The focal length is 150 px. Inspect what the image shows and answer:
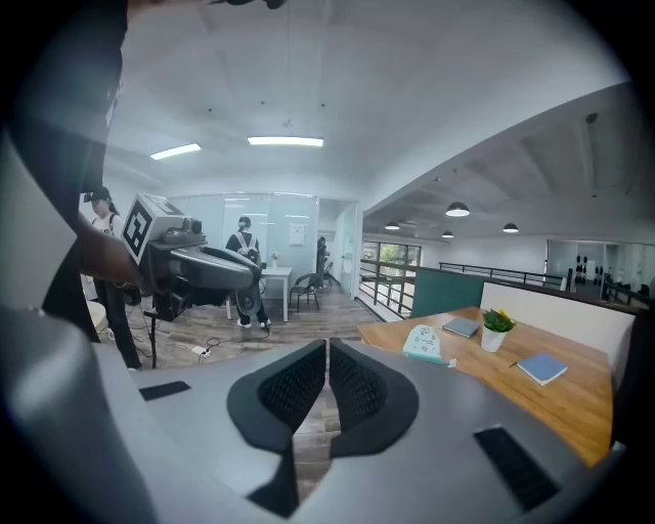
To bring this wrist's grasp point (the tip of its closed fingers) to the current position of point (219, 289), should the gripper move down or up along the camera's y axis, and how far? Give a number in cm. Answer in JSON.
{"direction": "up", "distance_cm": 2.5}

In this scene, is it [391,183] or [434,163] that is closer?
[434,163]

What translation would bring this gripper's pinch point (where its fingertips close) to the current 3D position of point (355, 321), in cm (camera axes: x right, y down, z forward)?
(43.0, 88.6, 225.8)

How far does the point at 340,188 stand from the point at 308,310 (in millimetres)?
2660

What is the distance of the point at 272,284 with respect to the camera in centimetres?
311.9

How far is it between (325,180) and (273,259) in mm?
2065

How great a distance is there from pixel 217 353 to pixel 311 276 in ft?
6.66

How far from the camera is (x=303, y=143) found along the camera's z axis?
2036 mm

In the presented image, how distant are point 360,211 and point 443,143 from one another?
2.26 meters

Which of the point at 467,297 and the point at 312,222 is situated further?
the point at 312,222

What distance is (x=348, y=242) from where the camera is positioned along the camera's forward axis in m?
3.72

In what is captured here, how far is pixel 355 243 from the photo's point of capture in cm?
343.8

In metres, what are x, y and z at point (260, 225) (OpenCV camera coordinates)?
(-1.463, -0.805, 3.061)

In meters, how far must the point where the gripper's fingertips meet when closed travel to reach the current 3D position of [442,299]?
1.51

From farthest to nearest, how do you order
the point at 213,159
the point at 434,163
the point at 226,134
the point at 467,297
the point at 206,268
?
the point at 213,159 → the point at 226,134 → the point at 434,163 → the point at 467,297 → the point at 206,268

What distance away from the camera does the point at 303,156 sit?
2.89m

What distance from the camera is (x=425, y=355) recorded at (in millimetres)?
438

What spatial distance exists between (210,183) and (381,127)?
3.70 metres

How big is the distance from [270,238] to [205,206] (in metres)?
1.75

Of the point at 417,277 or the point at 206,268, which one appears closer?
the point at 206,268

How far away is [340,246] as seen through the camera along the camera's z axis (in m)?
4.02

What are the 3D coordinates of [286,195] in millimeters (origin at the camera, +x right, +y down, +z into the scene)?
(-936, -1464, 3109)

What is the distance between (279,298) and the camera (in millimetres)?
3160

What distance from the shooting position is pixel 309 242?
10.767ft

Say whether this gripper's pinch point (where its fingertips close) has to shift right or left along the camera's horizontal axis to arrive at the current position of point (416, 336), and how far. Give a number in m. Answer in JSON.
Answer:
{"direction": "right", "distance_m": 0.351}

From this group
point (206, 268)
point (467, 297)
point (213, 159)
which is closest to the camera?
point (206, 268)

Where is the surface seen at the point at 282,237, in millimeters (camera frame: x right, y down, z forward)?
(-982, -542, 3160)
